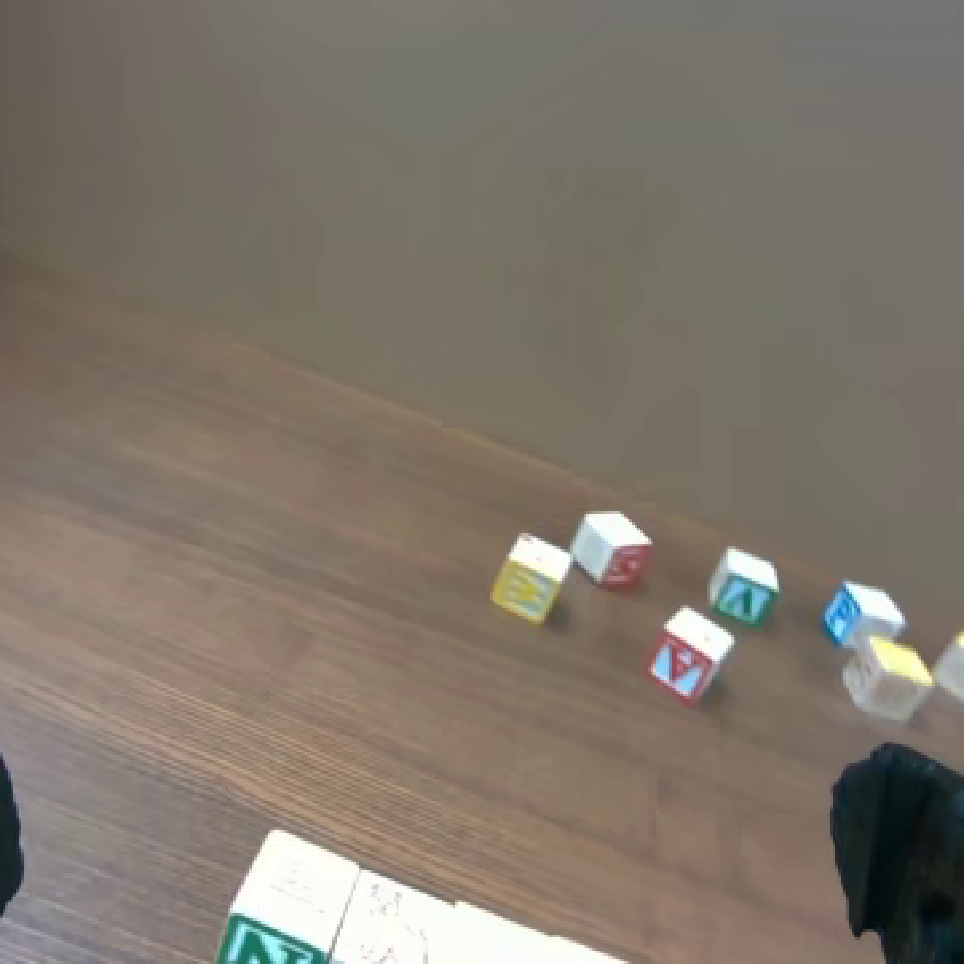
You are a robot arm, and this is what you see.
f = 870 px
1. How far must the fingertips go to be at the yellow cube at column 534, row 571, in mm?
about 350 mm
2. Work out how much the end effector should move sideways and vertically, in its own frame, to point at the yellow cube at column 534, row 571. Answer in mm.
right by 45 mm; down by 162 mm
